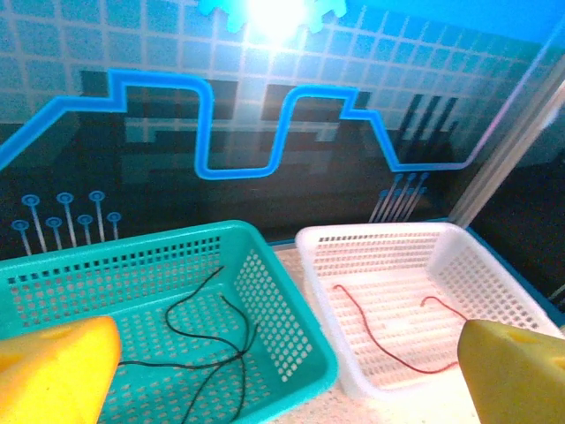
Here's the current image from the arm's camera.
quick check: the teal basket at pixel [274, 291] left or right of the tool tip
Left
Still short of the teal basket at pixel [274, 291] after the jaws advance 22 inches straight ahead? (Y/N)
N
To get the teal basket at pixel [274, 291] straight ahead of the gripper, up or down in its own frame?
Down
